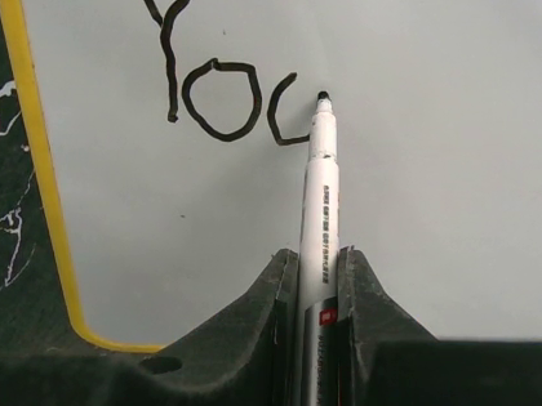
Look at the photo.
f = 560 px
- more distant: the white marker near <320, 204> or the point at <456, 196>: point at <456, 196>
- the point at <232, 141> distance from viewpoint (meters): 0.199
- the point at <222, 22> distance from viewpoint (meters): 0.167
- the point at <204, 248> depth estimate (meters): 0.239
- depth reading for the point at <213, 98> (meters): 0.187
